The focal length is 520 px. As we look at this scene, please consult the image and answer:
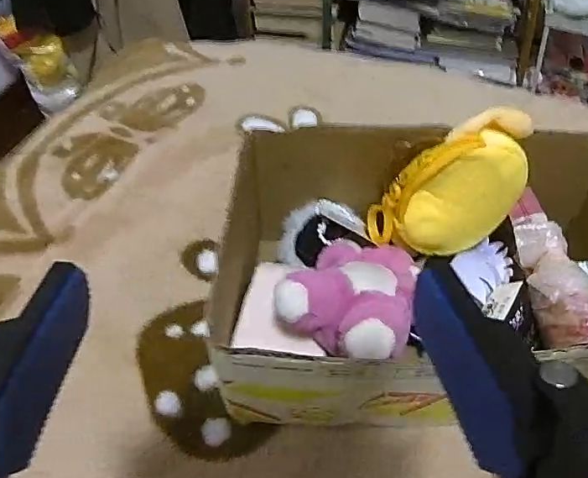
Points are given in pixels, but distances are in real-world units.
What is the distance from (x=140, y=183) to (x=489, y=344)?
37.8 cm

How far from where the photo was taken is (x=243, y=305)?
28.8 cm

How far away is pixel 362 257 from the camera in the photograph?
0.938ft

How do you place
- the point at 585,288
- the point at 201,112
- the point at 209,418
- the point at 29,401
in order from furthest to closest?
the point at 201,112, the point at 209,418, the point at 585,288, the point at 29,401

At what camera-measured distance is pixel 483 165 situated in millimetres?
264

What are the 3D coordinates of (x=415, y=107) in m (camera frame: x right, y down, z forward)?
(0.127, -0.131, 0.511)

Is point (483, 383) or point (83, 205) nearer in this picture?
point (483, 383)

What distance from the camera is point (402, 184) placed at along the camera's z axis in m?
0.28

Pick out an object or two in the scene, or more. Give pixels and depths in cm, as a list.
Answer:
- white-and-black fluffy toy [314, 228]: 31.3 cm
- pink plush [346, 300]: 23.5 cm
- yellow plush [459, 190]: 27.4 cm
- open cardboard box [260, 172]: 32.2 cm

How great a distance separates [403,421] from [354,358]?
101mm

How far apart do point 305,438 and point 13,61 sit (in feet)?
3.84

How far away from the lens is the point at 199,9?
1135 millimetres

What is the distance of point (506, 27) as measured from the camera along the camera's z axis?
1.05m

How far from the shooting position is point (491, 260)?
31.1 cm

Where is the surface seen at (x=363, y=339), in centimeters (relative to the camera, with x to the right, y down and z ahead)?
(2.9, 4.2, 21.2)

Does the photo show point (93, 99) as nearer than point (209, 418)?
No

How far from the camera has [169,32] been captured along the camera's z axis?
111.0 centimetres

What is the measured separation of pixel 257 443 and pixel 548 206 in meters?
0.25
